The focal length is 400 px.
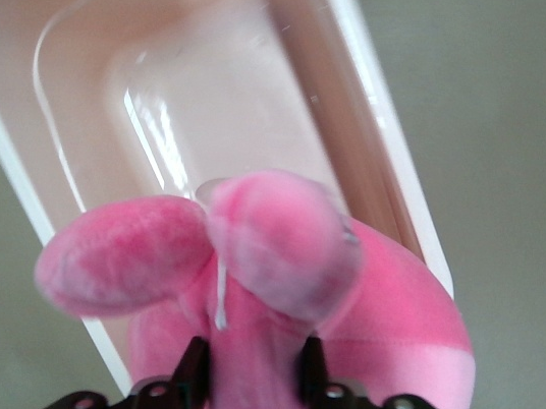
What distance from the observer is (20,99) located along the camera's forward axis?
0.265 metres

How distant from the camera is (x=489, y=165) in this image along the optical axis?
0.366m

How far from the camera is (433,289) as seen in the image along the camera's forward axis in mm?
171

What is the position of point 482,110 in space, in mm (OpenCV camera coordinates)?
(194, -87, 360)

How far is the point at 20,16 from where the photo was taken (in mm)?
265

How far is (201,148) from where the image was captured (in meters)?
0.375

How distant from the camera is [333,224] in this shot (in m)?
0.160

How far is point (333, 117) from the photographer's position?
352mm

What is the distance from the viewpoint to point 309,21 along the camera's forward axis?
1.081 feet

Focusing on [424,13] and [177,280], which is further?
[424,13]

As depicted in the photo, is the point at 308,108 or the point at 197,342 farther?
the point at 308,108

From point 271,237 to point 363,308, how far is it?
0.164 feet

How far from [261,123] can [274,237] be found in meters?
0.232

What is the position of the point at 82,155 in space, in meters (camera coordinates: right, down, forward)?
(-0.148, -0.038, 0.310)

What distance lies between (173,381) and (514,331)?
0.393m

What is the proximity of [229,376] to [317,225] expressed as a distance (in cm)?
6.6

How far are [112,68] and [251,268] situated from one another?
288mm

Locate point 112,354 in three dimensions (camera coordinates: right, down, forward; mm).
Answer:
(-109, 102, 266)

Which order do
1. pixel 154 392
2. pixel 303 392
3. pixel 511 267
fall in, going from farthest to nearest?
1. pixel 511 267
2. pixel 303 392
3. pixel 154 392

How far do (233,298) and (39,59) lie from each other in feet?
0.809

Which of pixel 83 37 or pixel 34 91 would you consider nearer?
pixel 34 91

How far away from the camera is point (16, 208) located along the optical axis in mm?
410

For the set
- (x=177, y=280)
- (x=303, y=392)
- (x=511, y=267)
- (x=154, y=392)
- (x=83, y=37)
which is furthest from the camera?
(x=511, y=267)
